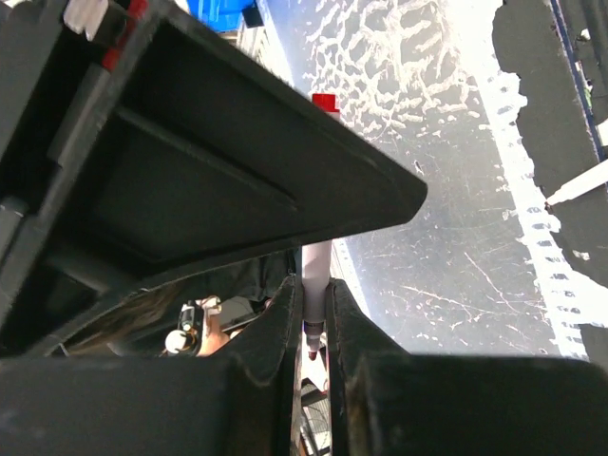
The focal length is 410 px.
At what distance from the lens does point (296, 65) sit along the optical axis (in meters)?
0.547

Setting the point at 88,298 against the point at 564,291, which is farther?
the point at 564,291

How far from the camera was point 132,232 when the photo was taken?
106 mm

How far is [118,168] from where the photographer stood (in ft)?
0.318

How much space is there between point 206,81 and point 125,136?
0.022 meters

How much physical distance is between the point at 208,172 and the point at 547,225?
0.739ft

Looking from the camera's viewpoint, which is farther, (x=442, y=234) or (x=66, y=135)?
(x=442, y=234)

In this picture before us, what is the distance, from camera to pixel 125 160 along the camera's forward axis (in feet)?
0.316

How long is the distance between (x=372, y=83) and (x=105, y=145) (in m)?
0.331

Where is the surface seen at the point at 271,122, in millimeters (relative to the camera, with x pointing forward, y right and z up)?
(98, -8, 25)

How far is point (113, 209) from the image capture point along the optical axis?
0.102m

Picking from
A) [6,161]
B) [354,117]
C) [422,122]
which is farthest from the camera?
[354,117]

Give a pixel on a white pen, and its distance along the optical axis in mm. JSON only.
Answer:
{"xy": [314, 275], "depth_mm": 128}

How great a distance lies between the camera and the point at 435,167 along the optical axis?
33.4 centimetres

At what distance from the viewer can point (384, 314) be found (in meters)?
0.536

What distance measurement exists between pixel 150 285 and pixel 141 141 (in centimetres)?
3.6

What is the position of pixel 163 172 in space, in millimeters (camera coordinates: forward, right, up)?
(99, -33, 13)

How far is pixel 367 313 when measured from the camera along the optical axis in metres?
0.591
